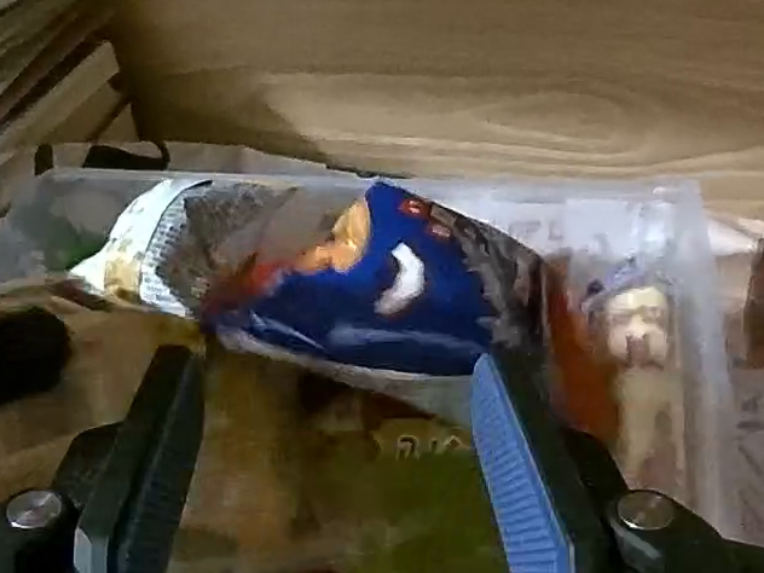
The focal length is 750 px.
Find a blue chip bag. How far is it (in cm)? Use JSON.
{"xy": [411, 289], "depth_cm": 17.5}
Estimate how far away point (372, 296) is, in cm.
17.9
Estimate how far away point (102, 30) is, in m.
0.36
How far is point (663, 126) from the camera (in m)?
0.29
